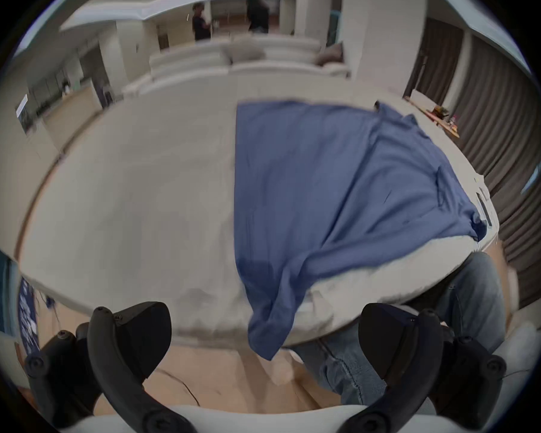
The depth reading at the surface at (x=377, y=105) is 17.7 inches.
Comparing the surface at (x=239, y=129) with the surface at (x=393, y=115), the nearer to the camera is the surface at (x=239, y=129).
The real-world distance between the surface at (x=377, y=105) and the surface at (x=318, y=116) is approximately 13.4 inches.
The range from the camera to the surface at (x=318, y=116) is 13.4 inches.
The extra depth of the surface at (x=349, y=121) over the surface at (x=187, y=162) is 3.4 inches.
